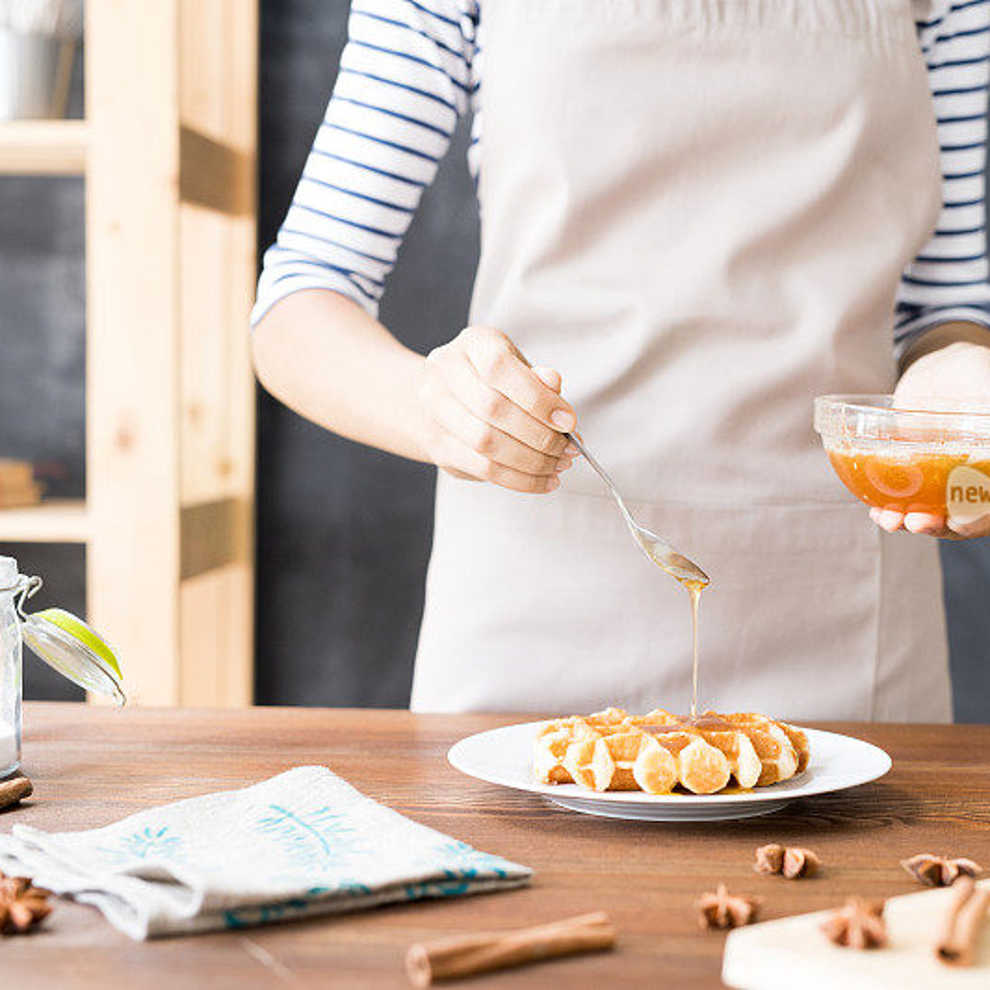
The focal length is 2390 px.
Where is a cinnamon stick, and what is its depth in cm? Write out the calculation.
Location: (508, 948)
Edge pixels: (407, 966), (613, 929)
Apparent size = √((613 − 407)² + (966 − 929)²) = 209 px
Actual size ≈ 9.0 cm
Distance = focal length × actual size / apparent size = 2390 × 9.0 / 209 = 102.9 cm
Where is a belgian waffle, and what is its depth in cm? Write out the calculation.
Location: (667, 751)
Edge pixels: (534, 751), (808, 751)
Apparent size = 808 − 534 = 274 px
Actual size ≈ 14.2 cm
Distance = focal length × actual size / apparent size = 2390 × 14.2 / 274 = 123.9 cm
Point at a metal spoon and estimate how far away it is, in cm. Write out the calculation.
Location: (636, 528)
Edge pixels: (511, 346), (695, 606)
Apparent size = √((695 − 511)² + (606 − 346)²) = 319 px
Actual size ≈ 19.2 cm
Distance = focal length × actual size / apparent size = 2390 × 19.2 / 319 = 143.8 cm
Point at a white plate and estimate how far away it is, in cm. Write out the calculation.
Location: (639, 805)
Edge pixels: (450, 764), (881, 775)
Apparent size = √((881 − 450)² + (775 − 764)²) = 431 px
Actual size ≈ 23.1 cm
Distance = focal length × actual size / apparent size = 2390 × 23.1 / 431 = 128.1 cm
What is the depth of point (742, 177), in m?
1.644
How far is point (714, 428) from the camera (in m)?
1.628
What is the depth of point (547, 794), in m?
1.225
